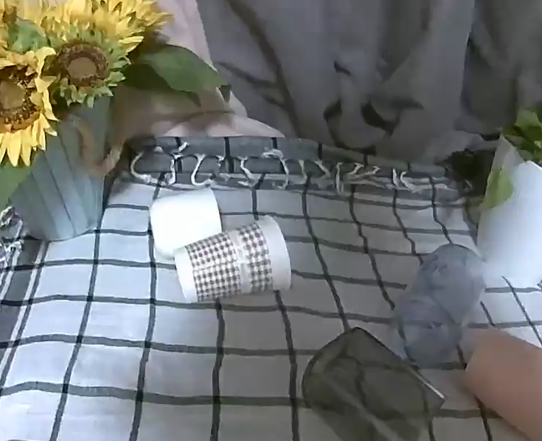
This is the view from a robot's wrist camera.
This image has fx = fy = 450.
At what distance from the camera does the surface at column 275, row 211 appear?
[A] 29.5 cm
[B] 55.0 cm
[B] 55.0 cm

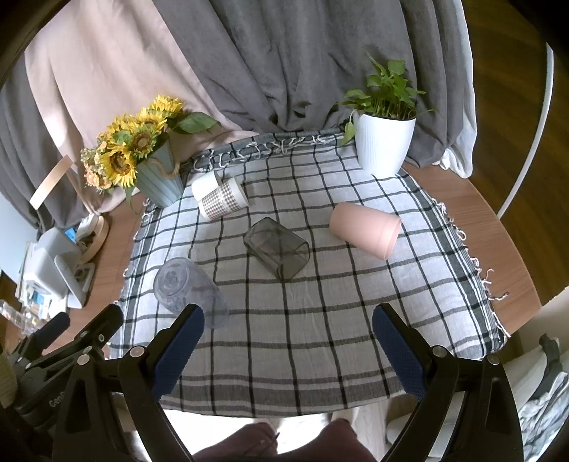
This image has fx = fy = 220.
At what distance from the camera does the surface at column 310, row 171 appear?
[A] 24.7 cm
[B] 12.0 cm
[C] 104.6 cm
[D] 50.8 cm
[D] 50.8 cm

